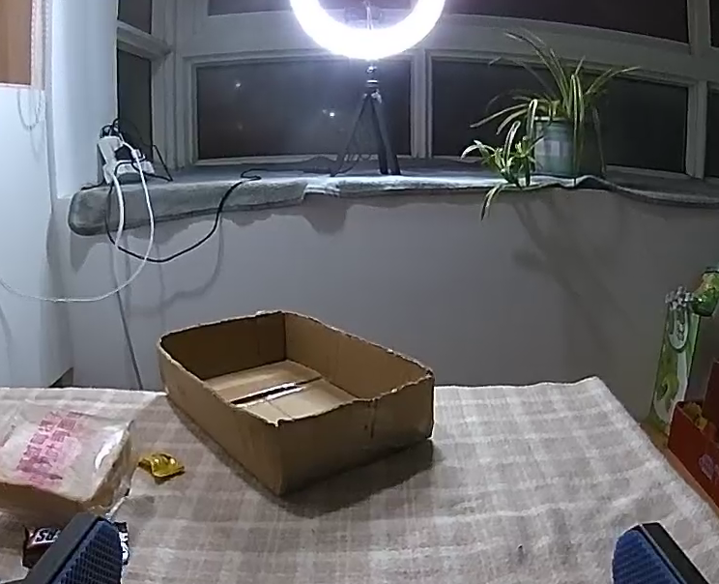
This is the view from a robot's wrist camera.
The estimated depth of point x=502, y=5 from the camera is 1.57 meters.
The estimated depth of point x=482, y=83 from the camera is 1.64 meters.
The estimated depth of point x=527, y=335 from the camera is 1.00 meters.
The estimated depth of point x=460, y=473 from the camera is 0.46 meters.
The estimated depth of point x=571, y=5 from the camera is 1.57 meters.
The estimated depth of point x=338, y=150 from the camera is 1.71 meters.
